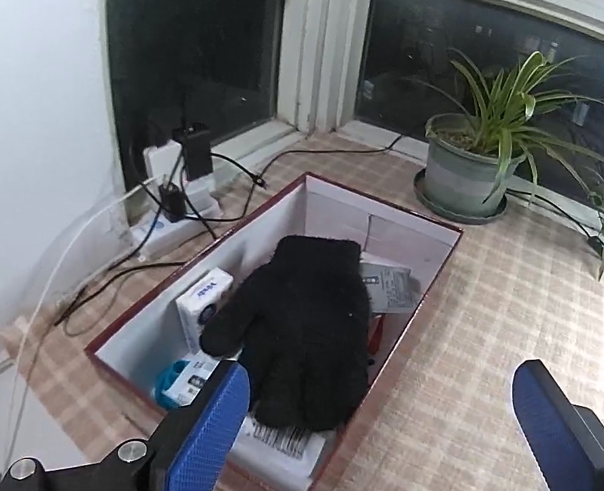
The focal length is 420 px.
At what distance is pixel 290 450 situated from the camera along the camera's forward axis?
258 mm

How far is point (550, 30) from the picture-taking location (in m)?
0.499

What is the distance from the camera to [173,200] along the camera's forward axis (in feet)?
1.631

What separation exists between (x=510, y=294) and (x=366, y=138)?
16.61 inches

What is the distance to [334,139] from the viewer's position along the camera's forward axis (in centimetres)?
77.4

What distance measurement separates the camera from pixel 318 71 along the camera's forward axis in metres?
0.719

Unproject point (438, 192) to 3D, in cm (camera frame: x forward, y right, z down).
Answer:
(58.2, 19.6, -7.9)

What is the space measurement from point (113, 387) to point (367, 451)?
0.689 ft

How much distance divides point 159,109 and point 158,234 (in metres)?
0.180

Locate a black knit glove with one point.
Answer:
(301, 332)

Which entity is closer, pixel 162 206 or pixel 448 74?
pixel 162 206

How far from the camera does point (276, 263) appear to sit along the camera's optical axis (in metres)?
0.372

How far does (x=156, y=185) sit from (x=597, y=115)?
653 mm

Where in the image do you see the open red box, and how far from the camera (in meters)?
[362,210], 0.448 meters

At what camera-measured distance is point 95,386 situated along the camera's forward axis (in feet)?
1.161

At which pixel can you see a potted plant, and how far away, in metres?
(471, 169), 0.521 metres

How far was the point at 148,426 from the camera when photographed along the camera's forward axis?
281 millimetres

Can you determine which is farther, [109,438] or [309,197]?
[309,197]

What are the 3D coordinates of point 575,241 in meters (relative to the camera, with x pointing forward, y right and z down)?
(0.559, 0.427, -0.008)

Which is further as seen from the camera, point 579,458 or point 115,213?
point 115,213
